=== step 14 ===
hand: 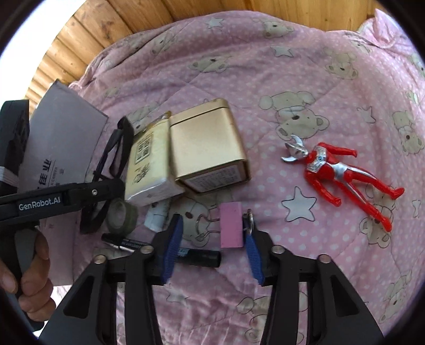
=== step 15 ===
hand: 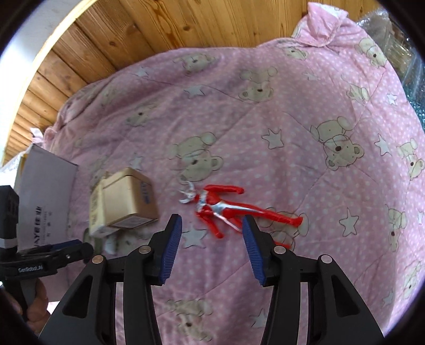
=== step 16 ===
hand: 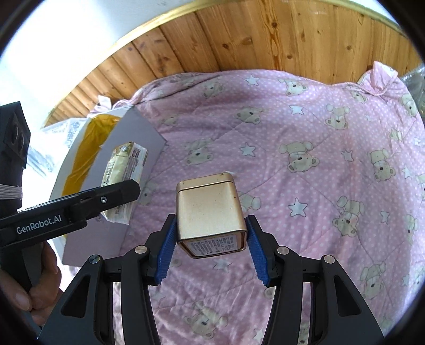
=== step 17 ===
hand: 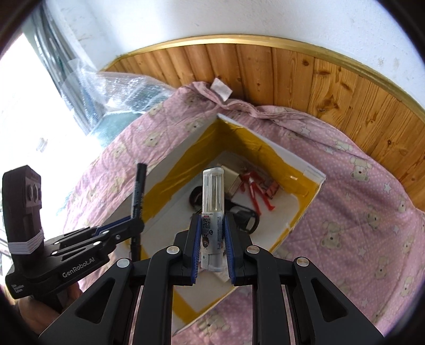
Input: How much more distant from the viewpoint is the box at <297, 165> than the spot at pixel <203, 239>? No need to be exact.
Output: That's about 110 millimetres.
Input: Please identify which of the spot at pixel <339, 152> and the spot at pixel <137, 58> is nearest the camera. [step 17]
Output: Going with the spot at pixel <339, 152>.
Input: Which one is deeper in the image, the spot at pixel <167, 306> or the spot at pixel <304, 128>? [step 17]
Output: I'd go with the spot at pixel <304, 128>.
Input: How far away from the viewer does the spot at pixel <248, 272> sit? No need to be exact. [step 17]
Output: About 66 millimetres from the camera.
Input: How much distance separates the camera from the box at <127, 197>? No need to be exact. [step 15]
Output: Maybe 140 millimetres.
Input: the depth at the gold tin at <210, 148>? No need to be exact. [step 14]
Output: It's 96 millimetres away.
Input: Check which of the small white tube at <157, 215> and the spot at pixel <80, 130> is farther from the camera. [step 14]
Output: The spot at pixel <80, 130> is deeper.
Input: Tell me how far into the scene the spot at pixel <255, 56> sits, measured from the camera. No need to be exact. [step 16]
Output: That's 279 millimetres.
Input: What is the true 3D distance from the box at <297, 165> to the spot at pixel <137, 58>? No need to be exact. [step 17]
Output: Roughly 765 millimetres.
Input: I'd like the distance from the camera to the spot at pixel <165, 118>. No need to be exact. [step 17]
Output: That's 488 millimetres.
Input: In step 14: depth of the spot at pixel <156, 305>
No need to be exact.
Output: Somewhere near 117 millimetres.
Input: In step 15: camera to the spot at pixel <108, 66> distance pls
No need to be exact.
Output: About 234 millimetres.
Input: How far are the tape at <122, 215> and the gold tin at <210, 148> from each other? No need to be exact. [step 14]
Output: It comes to 128 millimetres.
